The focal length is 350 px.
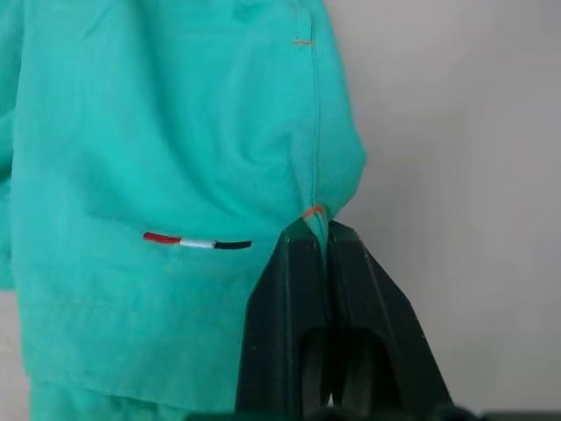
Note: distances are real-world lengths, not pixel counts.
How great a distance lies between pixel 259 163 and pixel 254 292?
60mm

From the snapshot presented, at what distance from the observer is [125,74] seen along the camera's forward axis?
157 millimetres

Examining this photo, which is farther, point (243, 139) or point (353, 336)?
point (243, 139)

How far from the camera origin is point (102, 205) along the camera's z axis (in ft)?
0.452

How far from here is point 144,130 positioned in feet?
0.477

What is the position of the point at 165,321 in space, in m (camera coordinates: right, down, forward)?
(-0.036, 0.035, 0.109)

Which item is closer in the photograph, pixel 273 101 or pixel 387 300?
pixel 387 300

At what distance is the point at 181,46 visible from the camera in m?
0.164

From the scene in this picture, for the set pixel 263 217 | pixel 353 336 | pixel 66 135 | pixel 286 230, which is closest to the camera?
pixel 353 336

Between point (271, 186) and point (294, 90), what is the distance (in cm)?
4.2

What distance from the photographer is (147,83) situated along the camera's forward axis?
0.155 m

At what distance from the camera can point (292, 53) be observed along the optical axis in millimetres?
141

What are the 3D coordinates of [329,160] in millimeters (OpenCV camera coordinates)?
(17, -17, 114)

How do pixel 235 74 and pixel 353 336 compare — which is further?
pixel 235 74

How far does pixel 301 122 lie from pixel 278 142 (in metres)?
0.011

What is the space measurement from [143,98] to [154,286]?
8.6 centimetres

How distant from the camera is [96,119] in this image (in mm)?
155

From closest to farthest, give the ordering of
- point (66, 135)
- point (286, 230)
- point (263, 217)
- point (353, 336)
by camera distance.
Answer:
point (353, 336), point (286, 230), point (263, 217), point (66, 135)

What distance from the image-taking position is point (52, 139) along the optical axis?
0.511 ft

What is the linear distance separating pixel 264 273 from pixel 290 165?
1.97 inches

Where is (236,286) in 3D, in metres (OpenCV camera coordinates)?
(-0.013, 0.023, 0.107)

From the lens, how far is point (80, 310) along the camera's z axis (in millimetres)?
122
